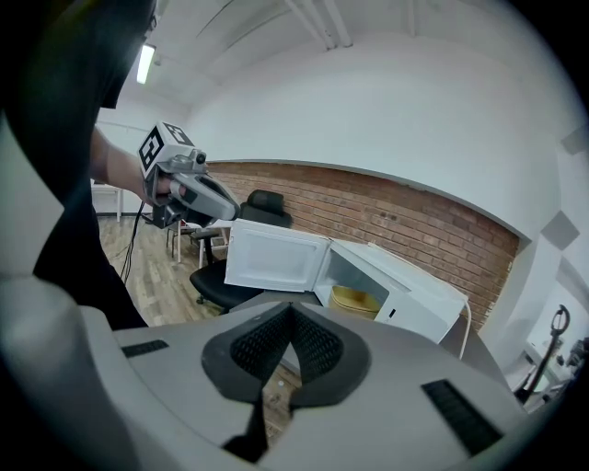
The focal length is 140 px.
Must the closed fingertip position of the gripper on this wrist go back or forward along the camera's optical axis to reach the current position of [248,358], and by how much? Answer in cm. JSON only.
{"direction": "back", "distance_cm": 3.9}

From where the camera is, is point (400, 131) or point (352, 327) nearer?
point (352, 327)

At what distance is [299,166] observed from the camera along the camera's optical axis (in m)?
1.104

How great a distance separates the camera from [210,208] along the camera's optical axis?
168 mm

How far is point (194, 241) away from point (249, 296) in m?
1.961

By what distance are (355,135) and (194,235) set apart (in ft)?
4.154

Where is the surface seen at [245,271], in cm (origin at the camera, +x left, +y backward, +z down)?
(17.8, -47.7, 13.2)

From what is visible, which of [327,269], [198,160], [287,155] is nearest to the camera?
[198,160]

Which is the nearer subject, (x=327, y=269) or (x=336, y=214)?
(x=327, y=269)

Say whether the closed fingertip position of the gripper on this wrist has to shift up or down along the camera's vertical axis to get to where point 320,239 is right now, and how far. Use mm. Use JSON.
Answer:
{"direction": "up", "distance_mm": 36}

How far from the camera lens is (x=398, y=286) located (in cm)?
24.4

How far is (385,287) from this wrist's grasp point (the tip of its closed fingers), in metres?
0.281

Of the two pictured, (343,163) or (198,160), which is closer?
(198,160)

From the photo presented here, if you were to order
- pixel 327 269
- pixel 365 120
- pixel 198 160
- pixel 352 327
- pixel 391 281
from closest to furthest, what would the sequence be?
1. pixel 352 327
2. pixel 198 160
3. pixel 391 281
4. pixel 327 269
5. pixel 365 120

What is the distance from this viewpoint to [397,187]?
0.760m

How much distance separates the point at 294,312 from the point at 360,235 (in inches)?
36.53

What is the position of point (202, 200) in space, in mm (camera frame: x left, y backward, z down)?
(121, -162, -46)

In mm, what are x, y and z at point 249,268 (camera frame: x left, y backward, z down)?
(161, -480, 119)

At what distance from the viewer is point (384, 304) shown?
0.265 meters

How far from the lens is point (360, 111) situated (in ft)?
2.306

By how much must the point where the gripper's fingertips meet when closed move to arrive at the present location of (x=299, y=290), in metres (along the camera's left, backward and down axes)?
(-0.026, -0.440, 0.173)

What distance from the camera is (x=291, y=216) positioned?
1.174 metres

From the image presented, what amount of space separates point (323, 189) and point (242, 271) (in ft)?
2.717

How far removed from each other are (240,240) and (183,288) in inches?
52.66

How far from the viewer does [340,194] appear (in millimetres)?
958

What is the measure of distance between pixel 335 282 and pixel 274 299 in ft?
0.893

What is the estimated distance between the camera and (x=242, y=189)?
147.4cm
